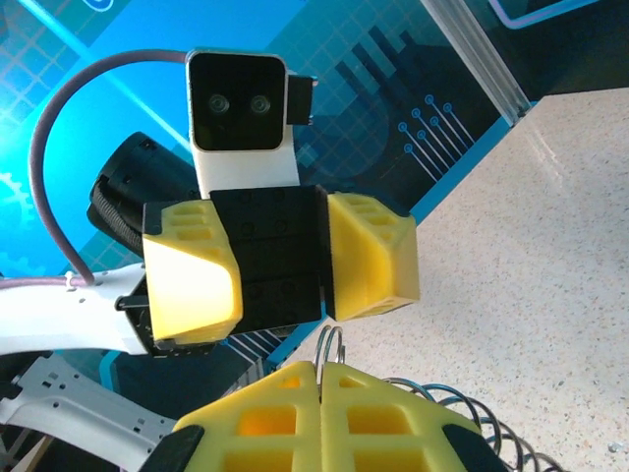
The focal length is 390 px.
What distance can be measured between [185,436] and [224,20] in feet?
2.330

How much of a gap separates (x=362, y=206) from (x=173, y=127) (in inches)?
23.36

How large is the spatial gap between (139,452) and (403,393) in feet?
1.497

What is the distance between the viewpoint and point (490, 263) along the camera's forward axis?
0.517 metres

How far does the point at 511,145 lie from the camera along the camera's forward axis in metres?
0.672

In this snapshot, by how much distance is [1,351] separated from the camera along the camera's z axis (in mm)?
328

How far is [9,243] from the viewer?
652mm

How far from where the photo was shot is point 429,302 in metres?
0.552

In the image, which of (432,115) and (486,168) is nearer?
(486,168)

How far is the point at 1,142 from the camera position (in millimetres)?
609

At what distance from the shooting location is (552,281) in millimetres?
428

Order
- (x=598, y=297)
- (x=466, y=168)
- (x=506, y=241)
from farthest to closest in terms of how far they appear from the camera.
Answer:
(x=466, y=168), (x=506, y=241), (x=598, y=297)

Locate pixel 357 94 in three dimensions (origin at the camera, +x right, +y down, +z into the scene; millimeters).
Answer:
(77, -270, 715)

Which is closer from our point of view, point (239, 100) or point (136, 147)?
point (239, 100)

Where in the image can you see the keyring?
[333,344]

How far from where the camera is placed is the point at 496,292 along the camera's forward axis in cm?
47.6

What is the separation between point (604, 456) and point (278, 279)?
301mm

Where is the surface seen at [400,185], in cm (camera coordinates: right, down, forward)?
(17.1, -11.1, 78.1)
